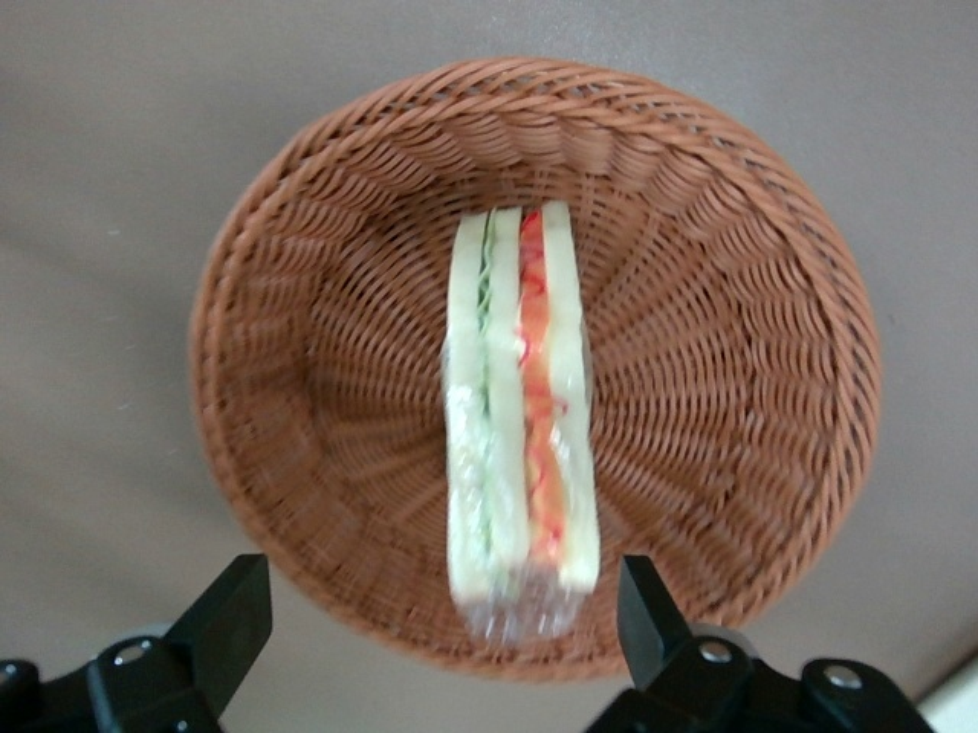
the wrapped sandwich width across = 0.051 m
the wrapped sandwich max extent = 0.165 m
